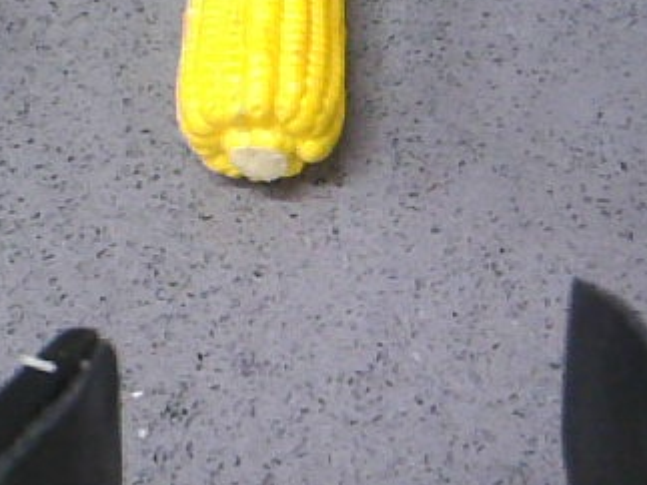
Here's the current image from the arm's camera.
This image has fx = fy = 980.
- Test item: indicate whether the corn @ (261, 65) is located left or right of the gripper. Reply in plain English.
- To grasp the corn @ (261, 65), the jaws have to slide left.
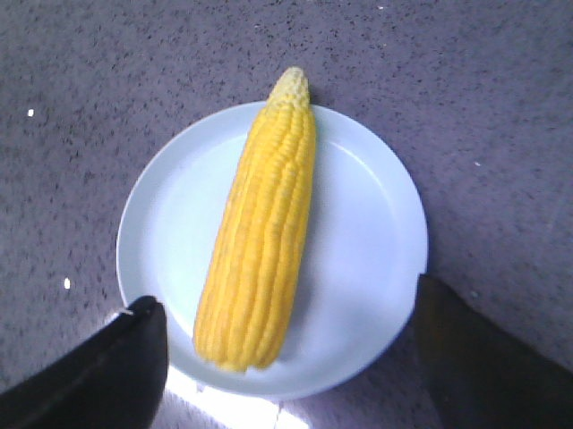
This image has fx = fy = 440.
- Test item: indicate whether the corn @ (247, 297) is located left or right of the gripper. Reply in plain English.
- To grasp the corn @ (247, 297), the jaws have to slide left.
